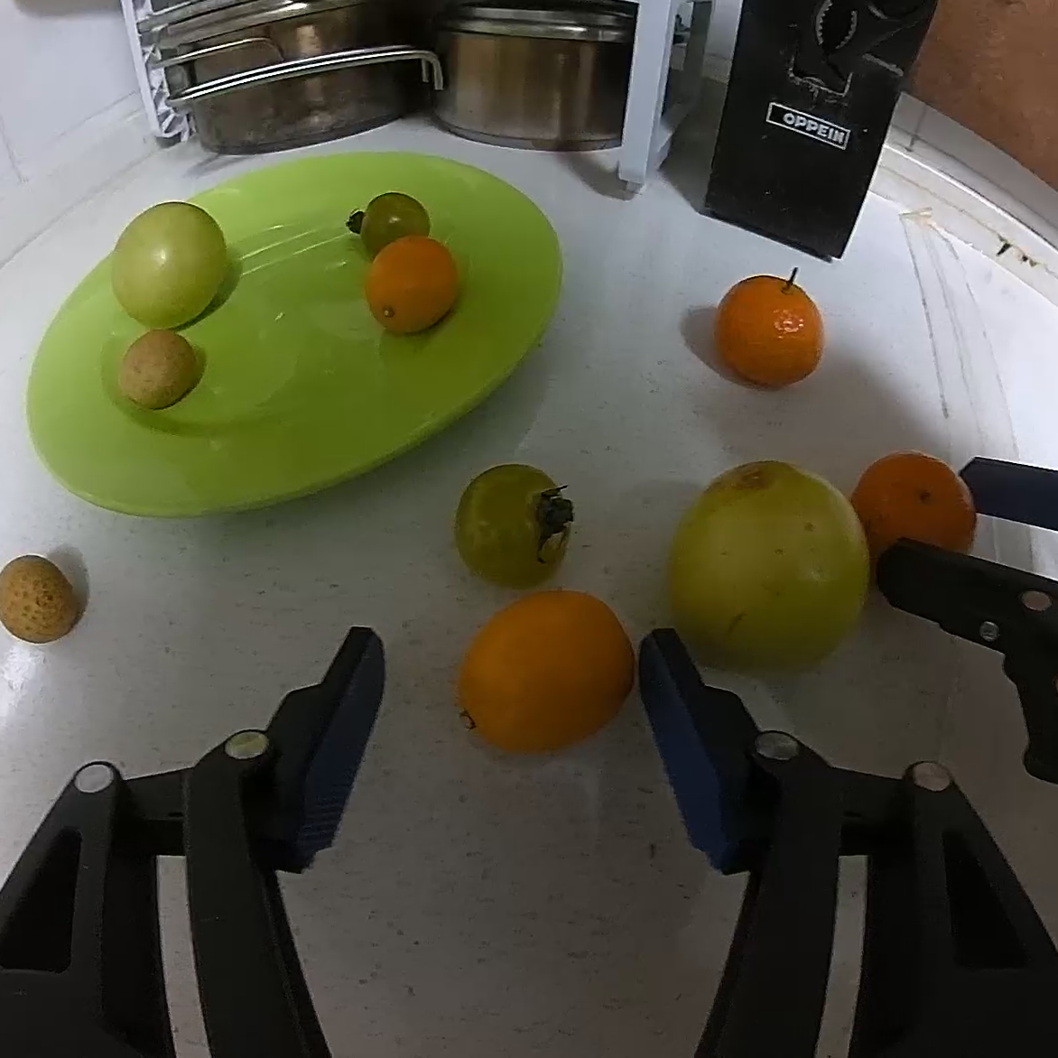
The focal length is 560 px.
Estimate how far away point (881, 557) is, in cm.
12.7
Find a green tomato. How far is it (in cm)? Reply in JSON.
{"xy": [515, 517], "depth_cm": 12.5}
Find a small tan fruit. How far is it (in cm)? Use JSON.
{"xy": [38, 607], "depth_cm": 11.2}
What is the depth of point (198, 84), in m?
0.25
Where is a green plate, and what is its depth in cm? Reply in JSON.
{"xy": [309, 395], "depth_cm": 16.9}
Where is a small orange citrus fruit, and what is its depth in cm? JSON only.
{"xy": [544, 676], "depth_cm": 10.3}
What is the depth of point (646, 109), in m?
0.21
